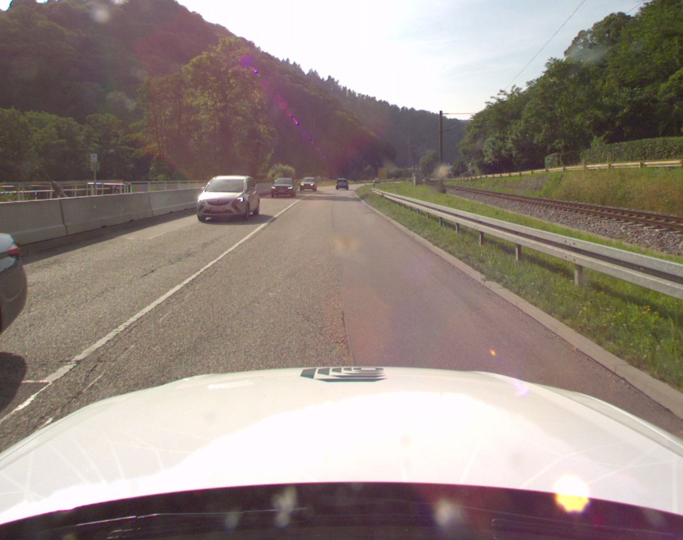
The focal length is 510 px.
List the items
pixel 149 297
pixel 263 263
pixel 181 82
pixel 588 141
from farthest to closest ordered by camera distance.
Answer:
pixel 181 82 → pixel 588 141 → pixel 263 263 → pixel 149 297

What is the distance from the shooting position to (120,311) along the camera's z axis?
20.1 ft

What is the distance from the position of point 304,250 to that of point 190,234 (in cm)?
463

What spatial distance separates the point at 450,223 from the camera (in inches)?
568

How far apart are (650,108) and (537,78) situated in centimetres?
987

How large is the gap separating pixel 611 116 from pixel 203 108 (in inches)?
1671

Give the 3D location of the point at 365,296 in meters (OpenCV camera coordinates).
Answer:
(0.30, 0.32, 6.76)

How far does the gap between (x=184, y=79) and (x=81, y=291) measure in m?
53.2

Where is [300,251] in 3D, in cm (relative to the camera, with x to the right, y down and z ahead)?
(-89, -39, 1075)

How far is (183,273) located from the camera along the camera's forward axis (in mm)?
8450

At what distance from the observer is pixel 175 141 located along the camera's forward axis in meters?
49.7

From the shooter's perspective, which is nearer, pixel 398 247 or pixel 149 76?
pixel 398 247

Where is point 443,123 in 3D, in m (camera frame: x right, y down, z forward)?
(9.60, -13.64, 46.51)

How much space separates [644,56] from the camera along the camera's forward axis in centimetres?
4530

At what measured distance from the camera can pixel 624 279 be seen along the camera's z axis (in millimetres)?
5344

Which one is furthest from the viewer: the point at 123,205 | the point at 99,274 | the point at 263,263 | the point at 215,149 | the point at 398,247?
the point at 215,149

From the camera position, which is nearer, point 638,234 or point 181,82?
point 638,234

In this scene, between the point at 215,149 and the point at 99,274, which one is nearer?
the point at 99,274

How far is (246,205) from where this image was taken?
1884 cm

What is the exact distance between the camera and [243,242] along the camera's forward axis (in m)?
12.6

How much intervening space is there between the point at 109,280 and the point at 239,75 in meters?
50.7

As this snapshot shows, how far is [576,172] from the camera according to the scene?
30.1 meters

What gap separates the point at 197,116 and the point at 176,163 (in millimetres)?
13857
